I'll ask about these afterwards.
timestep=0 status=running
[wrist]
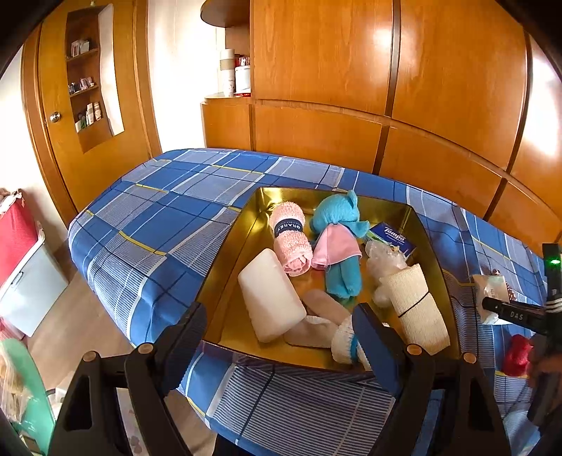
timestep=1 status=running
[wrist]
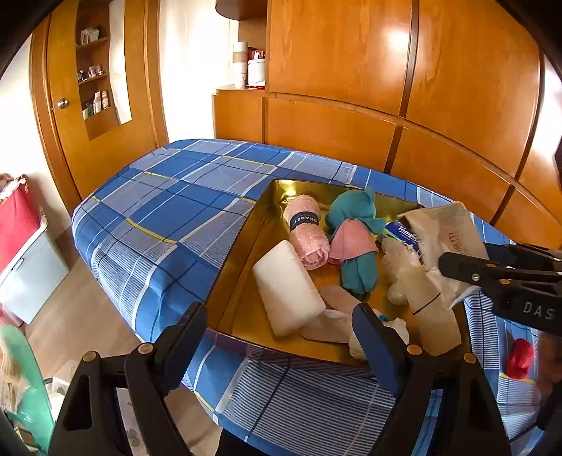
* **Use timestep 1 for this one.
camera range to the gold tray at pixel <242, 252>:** 261 mm
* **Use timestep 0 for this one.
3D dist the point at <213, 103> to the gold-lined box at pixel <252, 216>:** 573 mm
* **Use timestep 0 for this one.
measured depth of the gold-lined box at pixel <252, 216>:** 344 mm
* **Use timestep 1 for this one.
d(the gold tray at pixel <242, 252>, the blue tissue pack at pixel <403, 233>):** 234 mm
